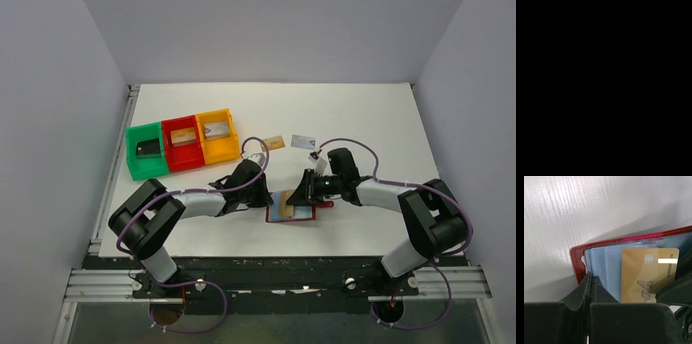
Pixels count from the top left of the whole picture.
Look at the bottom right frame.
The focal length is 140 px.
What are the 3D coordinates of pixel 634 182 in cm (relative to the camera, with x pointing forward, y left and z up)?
(16.5, -3.1, 9.2)

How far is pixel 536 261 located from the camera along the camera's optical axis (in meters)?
0.120

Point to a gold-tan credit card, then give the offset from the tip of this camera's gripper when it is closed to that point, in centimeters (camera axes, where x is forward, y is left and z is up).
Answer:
(646,276), offset (-0.6, -5.4, 0.4)

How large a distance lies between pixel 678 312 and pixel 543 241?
321 millimetres

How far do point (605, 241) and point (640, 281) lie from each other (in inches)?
2.20

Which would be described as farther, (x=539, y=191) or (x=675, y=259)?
(x=675, y=259)

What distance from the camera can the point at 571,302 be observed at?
7.4 centimetres

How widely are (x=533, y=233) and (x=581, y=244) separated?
4.7 cm

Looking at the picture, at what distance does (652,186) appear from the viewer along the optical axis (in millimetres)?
183

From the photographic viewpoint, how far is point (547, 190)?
0.374ft

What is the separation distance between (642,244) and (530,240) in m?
0.107

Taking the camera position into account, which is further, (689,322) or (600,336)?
(689,322)

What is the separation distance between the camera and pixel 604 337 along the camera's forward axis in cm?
2.8

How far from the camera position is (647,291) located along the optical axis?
5.86 inches

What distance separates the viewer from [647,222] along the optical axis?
191 mm

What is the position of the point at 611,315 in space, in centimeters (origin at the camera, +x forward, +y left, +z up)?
(3.1, -0.1, -1.3)

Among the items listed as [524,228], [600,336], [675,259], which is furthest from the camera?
[675,259]

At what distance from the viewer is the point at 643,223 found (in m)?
0.188
